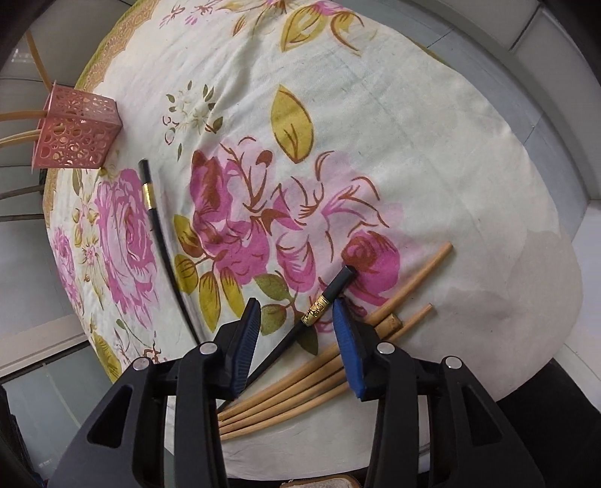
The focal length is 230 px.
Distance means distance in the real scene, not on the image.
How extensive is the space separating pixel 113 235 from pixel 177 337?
13.2 centimetres

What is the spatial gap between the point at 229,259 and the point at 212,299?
0.04 meters

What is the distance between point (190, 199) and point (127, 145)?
4.89 inches

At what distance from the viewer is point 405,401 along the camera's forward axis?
1.85 inches

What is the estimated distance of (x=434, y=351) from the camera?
106mm

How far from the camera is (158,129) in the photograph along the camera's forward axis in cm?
15.4

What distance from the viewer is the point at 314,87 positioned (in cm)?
10.9

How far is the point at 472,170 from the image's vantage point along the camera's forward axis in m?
0.09

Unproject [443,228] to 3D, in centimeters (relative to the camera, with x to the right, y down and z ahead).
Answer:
(7.3, -1.0, 9.8)

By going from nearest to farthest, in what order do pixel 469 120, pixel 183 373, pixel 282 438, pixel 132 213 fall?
pixel 183 373, pixel 469 120, pixel 282 438, pixel 132 213

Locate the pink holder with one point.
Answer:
(74, 127)

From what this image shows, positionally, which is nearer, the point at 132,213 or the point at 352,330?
the point at 352,330

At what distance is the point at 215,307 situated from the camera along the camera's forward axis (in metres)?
0.15

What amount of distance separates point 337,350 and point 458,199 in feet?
0.35

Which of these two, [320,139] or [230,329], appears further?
[320,139]

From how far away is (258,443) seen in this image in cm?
16.5

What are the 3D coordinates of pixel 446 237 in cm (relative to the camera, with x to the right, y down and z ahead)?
(7.5, -0.5, 9.8)

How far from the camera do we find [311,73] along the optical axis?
107 mm
